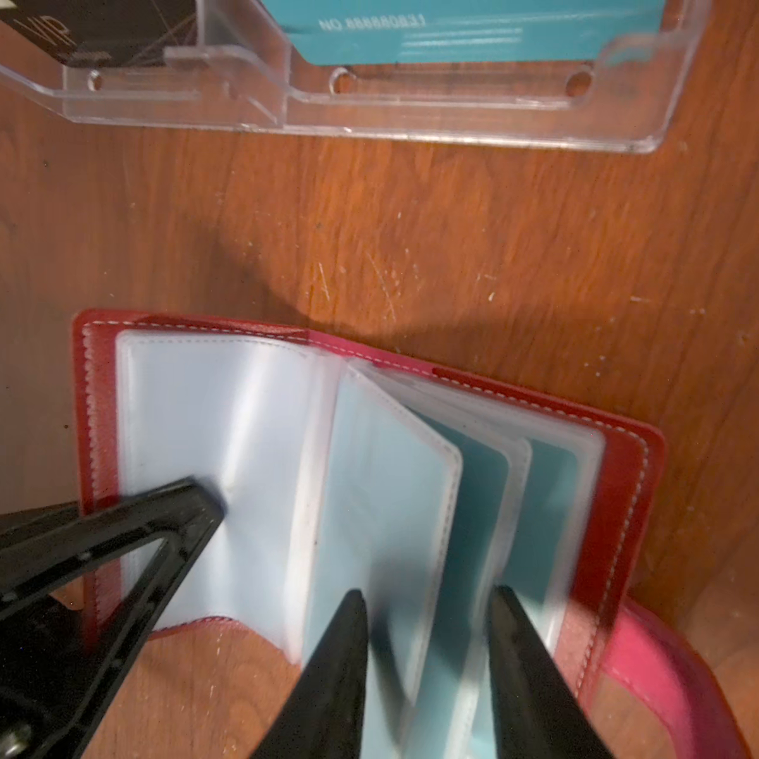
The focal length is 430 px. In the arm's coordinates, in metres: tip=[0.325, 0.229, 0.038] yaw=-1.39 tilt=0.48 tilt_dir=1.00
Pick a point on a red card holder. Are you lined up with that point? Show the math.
Red card holder: at (613, 639)
Where the gripper would land: (422, 613)
Gap right in the image ≈ 0.041 m
Gap up in the image ≈ -0.011 m
Image right, in the arm's axes = (cos(yaw), sin(yaw)) = (cos(-1.39), sin(-1.39)) = (0.180, -0.984)
Image up, in the arm's axes = (-sin(yaw), cos(yaw)) = (0.984, 0.180)
Move = gap right * image right + gap up * image up = 0.041 * (0.180, -0.984) + (-0.011) * (0.984, 0.180) = (-0.003, -0.042) m
Goal = tip + move = (0.325, 0.229) + (-0.003, -0.042) = (0.322, 0.187) m
Length of the move = sqrt((-0.003)^2 + (-0.042)^2) = 0.042 m
Lined up (within 0.02 m)? 0.042 >= 0.02, so no
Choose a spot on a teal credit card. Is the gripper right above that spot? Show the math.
Teal credit card: at (344, 33)
Where the gripper would land: (422, 613)
Gap right in the image ≈ -0.025 m
Gap up in the image ≈ 0.124 m
Image right, in the arm's axes = (cos(yaw), sin(yaw)) = (cos(-1.39), sin(-1.39)) = (0.180, -0.984)
Image up, in the arm's axes = (-sin(yaw), cos(yaw)) = (0.984, 0.180)
Move = gap right * image right + gap up * image up = -0.025 * (0.180, -0.984) + 0.124 * (0.984, 0.180) = (0.118, 0.047) m
Goal = tip + move = (0.325, 0.229) + (0.118, 0.047) = (0.443, 0.276) m
Length of the move = sqrt(0.118^2 + 0.047^2) = 0.127 m
Lined up (within 0.02 m)? 0.127 >= 0.02, so no
